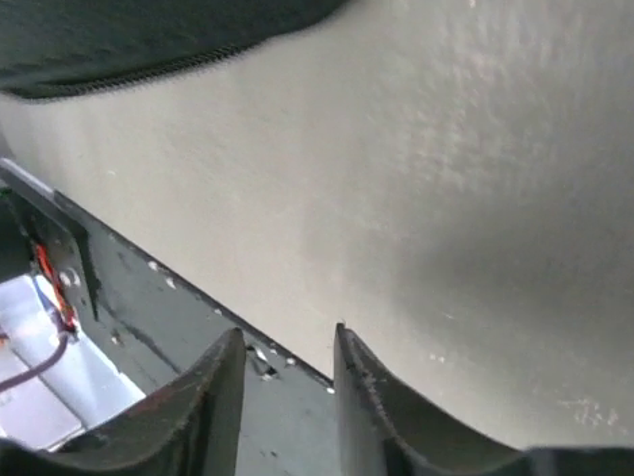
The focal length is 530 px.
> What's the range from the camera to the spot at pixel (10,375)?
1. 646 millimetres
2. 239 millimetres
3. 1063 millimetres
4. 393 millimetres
1.
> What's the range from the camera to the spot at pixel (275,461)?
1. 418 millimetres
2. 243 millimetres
2.
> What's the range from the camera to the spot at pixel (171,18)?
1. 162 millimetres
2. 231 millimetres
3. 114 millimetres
3.
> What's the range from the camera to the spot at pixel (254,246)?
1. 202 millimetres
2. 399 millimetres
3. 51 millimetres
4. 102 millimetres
1.
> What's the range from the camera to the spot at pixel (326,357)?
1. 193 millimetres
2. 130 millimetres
1.
